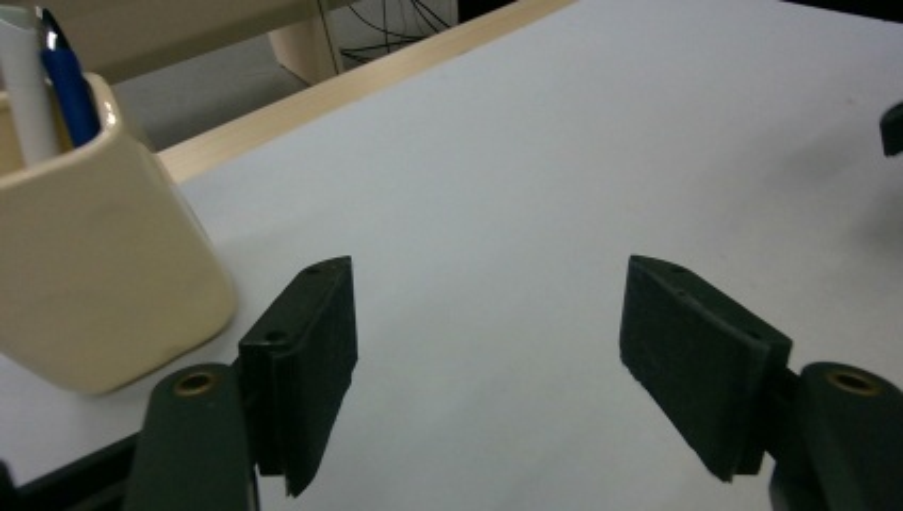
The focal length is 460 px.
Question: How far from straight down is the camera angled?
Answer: 43 degrees

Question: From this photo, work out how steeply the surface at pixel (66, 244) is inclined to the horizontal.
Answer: 88 degrees

